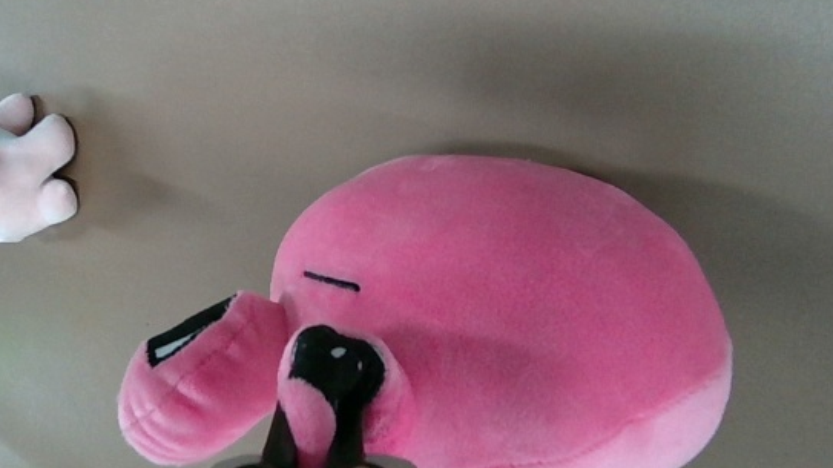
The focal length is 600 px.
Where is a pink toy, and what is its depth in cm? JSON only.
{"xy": [542, 321], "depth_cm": 18.7}
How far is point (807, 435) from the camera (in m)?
0.27
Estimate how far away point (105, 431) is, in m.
0.59
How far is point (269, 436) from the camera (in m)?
0.14
